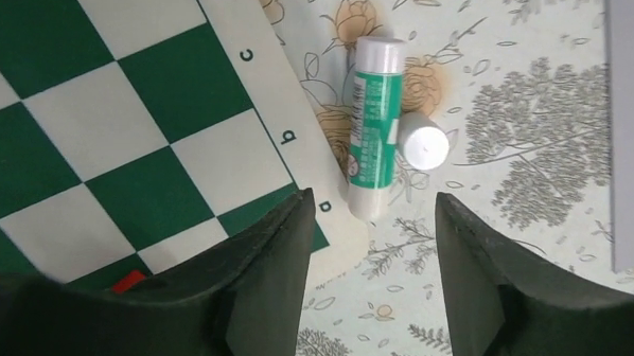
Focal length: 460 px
To be in line with the glue stick at column 377, row 53, the fingertips should slide 0.2 cm to the right.
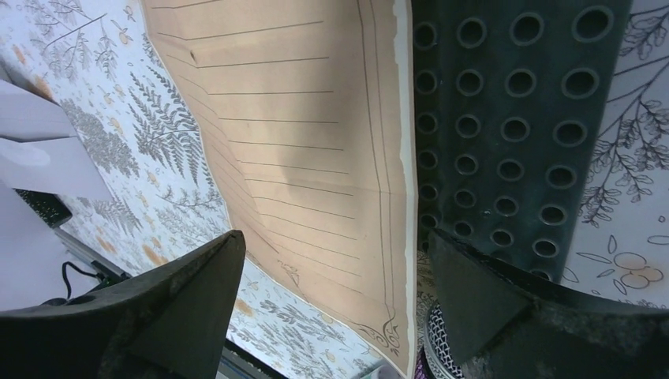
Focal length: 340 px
To be in line with the paper at column 289, row 69, the fingertips should slide 1.7 cm to the left.
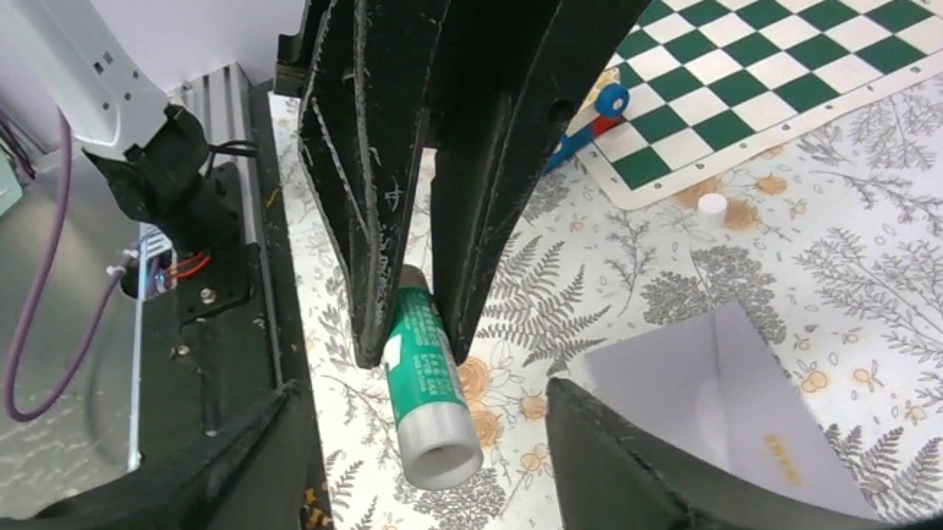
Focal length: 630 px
To be in line with the green glue stick at column 439, row 442, the fingertips should slide 0.3 cm to the right.
